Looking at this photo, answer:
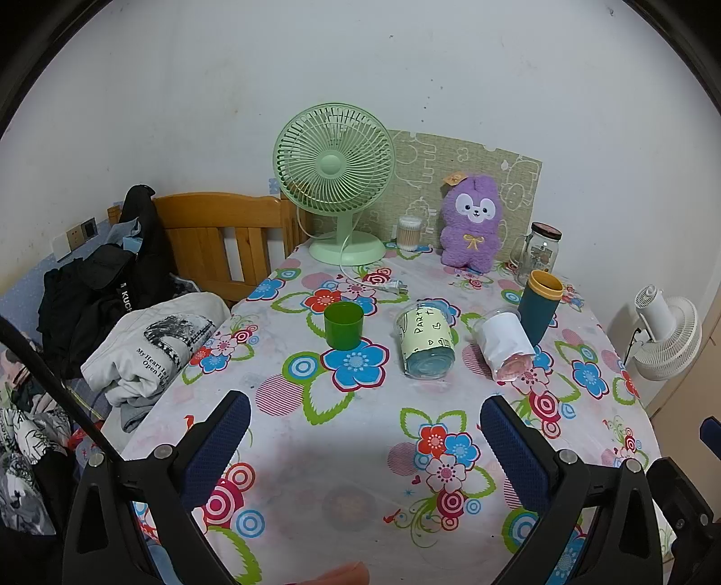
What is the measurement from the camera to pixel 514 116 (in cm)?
44.9

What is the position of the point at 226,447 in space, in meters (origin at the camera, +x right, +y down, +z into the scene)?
(-0.050, 0.049, 0.084)

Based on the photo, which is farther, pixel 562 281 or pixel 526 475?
pixel 562 281

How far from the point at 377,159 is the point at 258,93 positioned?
1.452ft

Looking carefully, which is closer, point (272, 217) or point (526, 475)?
point (526, 475)

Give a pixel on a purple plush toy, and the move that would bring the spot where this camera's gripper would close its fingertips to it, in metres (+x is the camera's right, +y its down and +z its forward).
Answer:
(471, 223), offset (0.232, -0.228, 0.408)

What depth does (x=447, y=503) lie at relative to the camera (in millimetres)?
202

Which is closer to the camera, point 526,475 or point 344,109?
point 526,475

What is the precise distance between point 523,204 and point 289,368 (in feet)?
2.10

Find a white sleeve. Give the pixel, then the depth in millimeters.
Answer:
[505,343], 307 millimeters

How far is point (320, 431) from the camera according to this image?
26.6 centimetres

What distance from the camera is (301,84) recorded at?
496mm

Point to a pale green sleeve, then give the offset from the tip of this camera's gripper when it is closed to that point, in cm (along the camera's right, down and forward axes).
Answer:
(425,340), offset (6.8, -0.5, 16.8)

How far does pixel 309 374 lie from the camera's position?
32.9 centimetres

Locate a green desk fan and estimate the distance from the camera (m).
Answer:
(335, 180), 0.435 m

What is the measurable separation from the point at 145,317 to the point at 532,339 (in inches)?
31.21

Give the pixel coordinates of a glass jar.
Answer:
(541, 252)

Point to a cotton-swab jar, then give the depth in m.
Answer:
[408,233], 0.634 m

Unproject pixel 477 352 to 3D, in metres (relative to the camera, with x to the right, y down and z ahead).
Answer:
(0.165, 0.055, 0.373)

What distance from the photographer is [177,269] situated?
85.7 centimetres

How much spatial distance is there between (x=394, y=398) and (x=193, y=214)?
0.81 m

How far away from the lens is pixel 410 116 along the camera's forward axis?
0.51m

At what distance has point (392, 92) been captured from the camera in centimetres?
48.4
